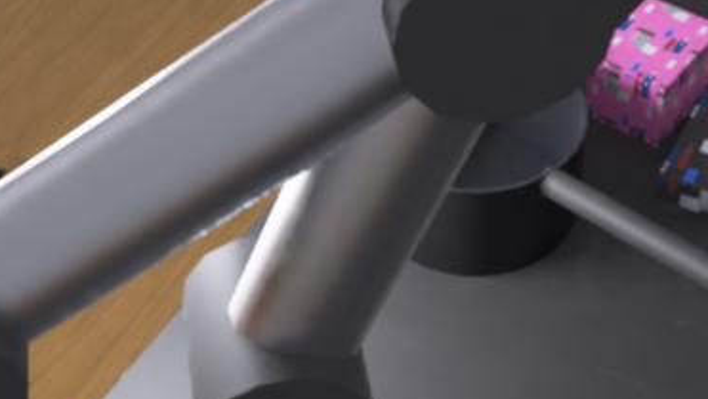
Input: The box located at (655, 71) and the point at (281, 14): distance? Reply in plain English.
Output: distance from the box located at (655, 71) to the point at (281, 14) is roughly 59.3 cm
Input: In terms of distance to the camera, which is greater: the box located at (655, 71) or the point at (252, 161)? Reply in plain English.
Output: Depth comparison of the box located at (655, 71) and the point at (252, 161): the farther is the box located at (655, 71).
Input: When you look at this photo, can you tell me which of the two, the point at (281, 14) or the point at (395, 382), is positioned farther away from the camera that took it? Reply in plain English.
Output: Depth comparison of the point at (281, 14) and the point at (395, 382): the farther is the point at (395, 382).
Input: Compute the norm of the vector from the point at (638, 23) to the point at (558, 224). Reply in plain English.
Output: The 3D distance between the point at (638, 23) and the point at (558, 224) comes to 21.2 cm.
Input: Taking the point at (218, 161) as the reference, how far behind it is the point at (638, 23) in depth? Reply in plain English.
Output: Measured from the camera, the point at (638, 23) sits behind the point at (218, 161) by 55.8 cm.
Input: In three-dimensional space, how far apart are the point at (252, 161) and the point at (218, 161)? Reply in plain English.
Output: The vector from the point at (252, 161) to the point at (218, 161) has a length of 1.6 cm.
